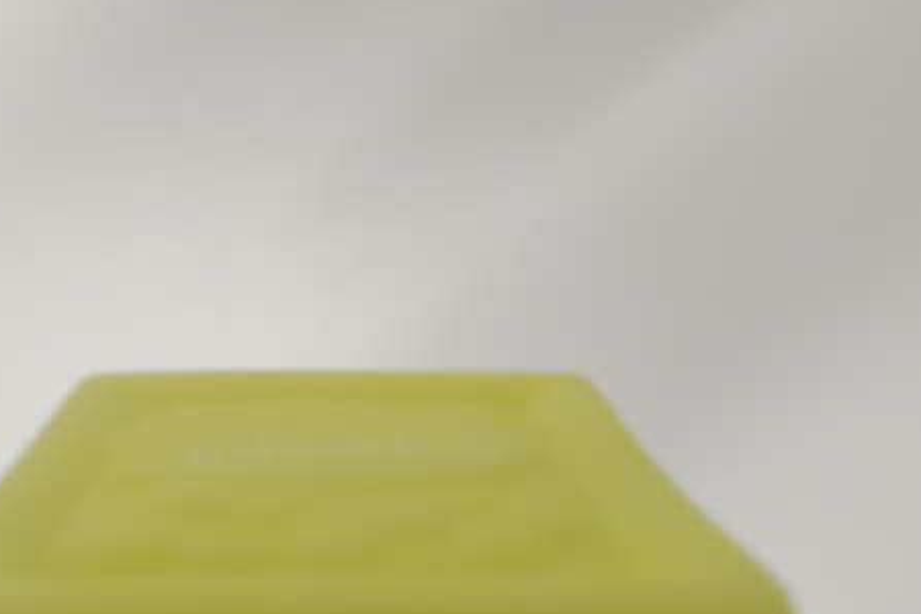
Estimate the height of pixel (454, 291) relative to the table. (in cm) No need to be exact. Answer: 0 cm.
